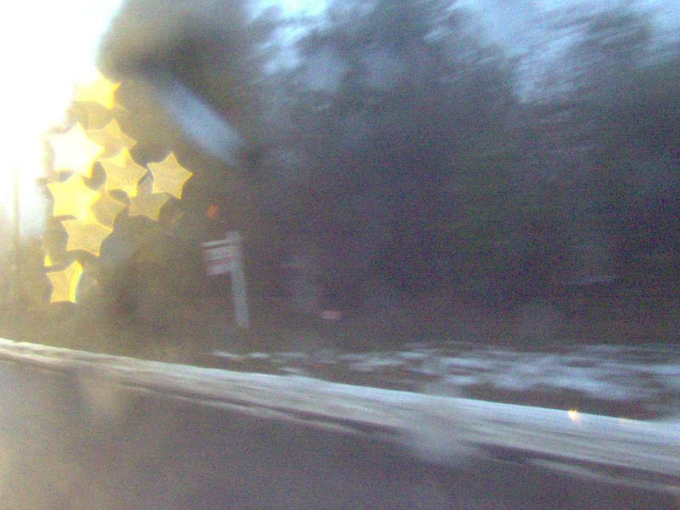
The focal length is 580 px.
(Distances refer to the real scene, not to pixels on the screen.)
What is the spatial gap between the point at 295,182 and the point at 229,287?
4.90 meters

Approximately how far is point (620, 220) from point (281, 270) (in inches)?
259

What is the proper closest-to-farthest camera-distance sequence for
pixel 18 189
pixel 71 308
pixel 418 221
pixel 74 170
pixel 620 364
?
pixel 620 364 < pixel 418 221 < pixel 74 170 < pixel 18 189 < pixel 71 308

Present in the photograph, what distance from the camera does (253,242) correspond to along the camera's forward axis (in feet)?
41.3

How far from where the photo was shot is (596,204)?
313 inches

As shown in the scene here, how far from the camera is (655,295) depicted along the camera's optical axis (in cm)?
731

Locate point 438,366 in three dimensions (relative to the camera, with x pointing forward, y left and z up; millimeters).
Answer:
(8138, -1406, -1550)

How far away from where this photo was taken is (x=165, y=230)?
13418 millimetres

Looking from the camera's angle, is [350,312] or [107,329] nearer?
[350,312]

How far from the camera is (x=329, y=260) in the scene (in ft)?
36.3

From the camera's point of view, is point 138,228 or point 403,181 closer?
point 403,181

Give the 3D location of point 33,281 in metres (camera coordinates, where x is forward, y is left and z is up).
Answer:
(22.73, 12.07, -1.03)

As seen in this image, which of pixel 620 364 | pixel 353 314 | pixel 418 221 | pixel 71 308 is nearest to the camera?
pixel 620 364

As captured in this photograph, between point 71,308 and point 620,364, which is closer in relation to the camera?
point 620,364

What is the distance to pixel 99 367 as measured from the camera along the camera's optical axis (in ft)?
39.1

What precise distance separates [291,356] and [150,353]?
176 inches

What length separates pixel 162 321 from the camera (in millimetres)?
14621

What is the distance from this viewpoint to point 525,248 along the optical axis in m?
8.45

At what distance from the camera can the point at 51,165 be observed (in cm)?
1574

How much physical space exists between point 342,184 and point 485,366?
178 inches

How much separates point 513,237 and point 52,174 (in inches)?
511

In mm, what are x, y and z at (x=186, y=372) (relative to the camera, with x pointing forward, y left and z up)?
(10442, 2802, -2091)

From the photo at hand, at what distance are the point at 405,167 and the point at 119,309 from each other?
10.2m
